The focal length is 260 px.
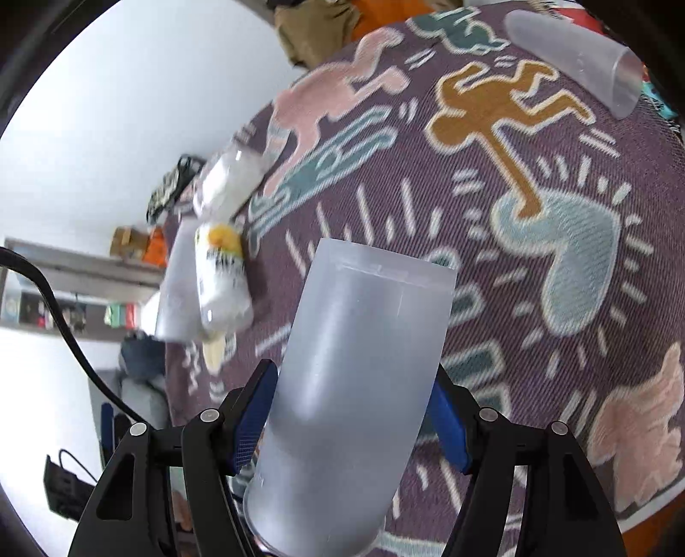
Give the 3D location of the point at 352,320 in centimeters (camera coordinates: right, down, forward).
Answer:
(0.2, 1.0, 10.1)

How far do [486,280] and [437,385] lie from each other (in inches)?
4.44

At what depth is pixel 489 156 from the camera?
0.176 m

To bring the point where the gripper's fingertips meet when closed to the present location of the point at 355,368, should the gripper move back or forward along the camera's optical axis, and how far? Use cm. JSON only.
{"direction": "back", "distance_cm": 3.3}

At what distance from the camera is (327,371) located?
98 mm

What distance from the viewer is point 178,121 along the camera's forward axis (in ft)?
3.757

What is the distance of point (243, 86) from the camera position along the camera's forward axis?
3.651 feet

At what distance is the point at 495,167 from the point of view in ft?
0.566

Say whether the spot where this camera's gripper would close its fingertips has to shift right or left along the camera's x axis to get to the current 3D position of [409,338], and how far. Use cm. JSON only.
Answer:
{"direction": "right", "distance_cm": 2.2}

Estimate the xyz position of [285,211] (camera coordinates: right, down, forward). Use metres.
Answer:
(-0.072, -0.098, 0.294)

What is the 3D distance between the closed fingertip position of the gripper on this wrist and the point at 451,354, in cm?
9.0

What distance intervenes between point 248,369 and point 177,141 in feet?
5.948

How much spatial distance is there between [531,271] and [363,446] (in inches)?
6.25

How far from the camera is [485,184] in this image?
177mm

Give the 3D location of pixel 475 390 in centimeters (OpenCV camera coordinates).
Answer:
(9.2, 6.9, 16.4)

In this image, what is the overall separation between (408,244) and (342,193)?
0.094 metres

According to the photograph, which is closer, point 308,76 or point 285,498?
point 285,498

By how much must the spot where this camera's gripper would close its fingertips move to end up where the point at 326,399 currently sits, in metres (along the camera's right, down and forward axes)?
(-0.009, 0.003, -0.034)

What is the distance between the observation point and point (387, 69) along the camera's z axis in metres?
0.243

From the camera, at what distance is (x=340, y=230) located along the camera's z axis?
0.812 feet

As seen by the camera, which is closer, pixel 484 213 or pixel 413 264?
pixel 413 264

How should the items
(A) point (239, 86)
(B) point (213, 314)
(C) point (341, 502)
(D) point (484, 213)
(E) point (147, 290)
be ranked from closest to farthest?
(C) point (341, 502)
(D) point (484, 213)
(B) point (213, 314)
(A) point (239, 86)
(E) point (147, 290)

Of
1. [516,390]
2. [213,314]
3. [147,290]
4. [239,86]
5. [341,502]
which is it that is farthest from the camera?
[147,290]

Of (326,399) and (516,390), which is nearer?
(326,399)

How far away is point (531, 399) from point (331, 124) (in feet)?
1.144

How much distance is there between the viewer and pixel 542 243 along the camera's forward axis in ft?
0.492

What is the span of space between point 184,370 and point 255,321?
204mm
